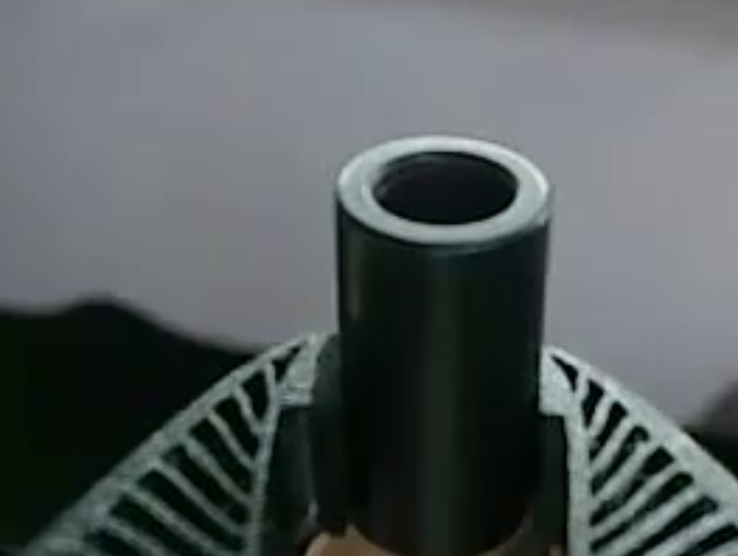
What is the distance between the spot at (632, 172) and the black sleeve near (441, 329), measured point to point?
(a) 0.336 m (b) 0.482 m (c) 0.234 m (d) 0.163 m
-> b
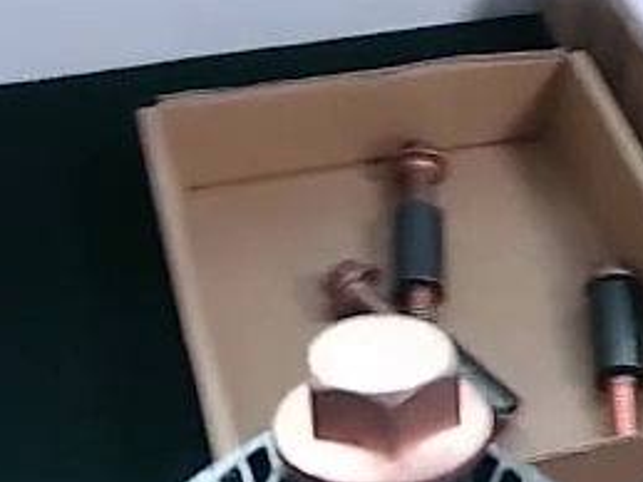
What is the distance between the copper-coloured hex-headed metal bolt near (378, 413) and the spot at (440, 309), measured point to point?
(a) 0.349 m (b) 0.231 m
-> a
